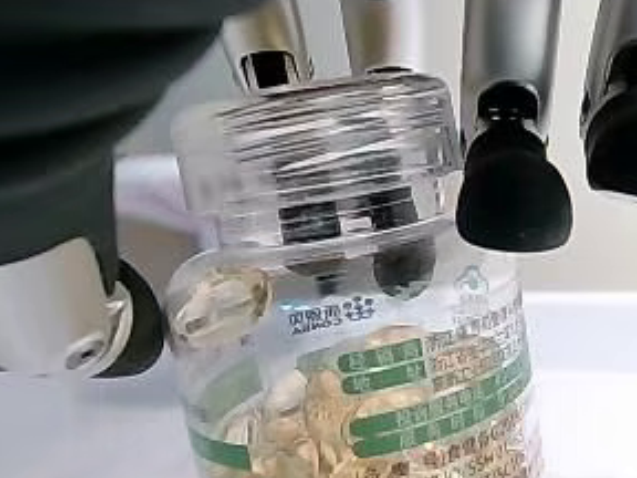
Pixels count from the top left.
the bottle at (372, 456) depth estimate (centimeters) = 8.5
the surface at (503, 189) z-depth (centimeters) = 7.9
line length the surface at (279, 273) to the surface at (503, 189) (centimeters) = 2.9
